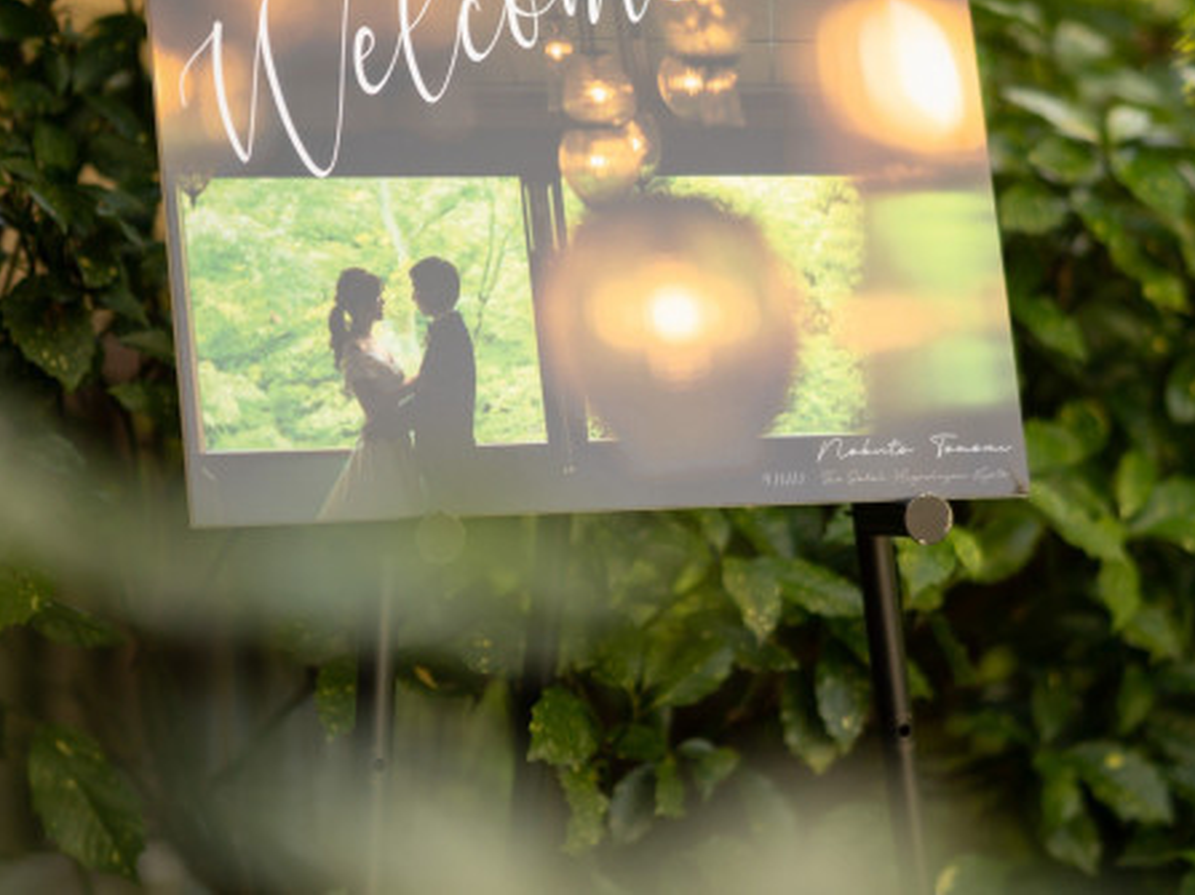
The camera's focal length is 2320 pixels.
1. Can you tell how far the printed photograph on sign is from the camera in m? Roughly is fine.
Close to 1.6m.
